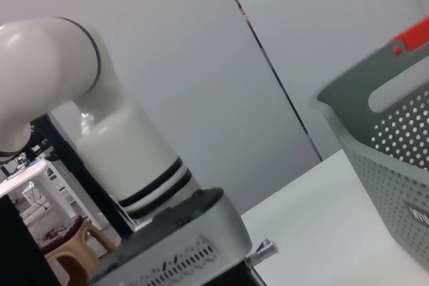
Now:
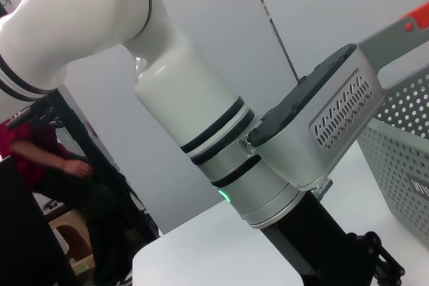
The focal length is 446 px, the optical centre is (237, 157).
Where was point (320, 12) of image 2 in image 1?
[308, 35]
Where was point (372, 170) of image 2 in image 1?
[369, 195]
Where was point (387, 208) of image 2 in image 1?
[387, 232]
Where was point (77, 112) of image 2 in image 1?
[72, 144]
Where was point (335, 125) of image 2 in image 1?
moved
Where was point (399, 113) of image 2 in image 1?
[393, 135]
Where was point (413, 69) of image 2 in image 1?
[405, 85]
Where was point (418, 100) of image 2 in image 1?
[411, 122]
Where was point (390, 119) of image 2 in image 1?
[385, 142]
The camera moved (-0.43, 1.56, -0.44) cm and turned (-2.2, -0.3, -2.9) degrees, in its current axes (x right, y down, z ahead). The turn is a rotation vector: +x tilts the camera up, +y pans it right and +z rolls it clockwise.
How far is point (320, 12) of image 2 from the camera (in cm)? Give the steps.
Match in image 1: (308, 35)
Lens distortion: small
With the camera's turn undone = (308, 35) rotated by (2.2, 0.3, 2.9) degrees = (318, 20)
Shift in y = 20 − 12 = 8 px, too small to triangulate
Depth by eye ≈ 84.3 cm
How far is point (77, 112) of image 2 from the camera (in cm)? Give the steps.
Match in image 1: (72, 144)
Lens distortion: small
With the camera's turn undone = (72, 144) rotated by (2.2, 0.3, 2.9) degrees = (76, 119)
Shift in y = 119 − 112 = 7 px, too small to triangulate
Depth by eye ≈ 119.3 cm
